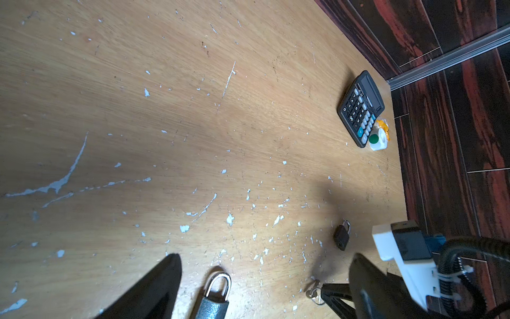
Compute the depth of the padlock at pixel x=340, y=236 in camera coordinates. 32.2 centimetres
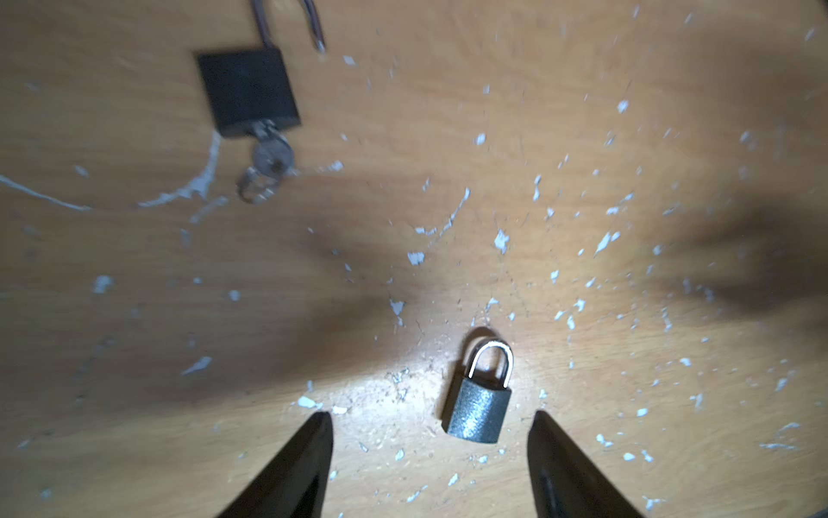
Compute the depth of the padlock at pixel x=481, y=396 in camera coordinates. 15.0 centimetres
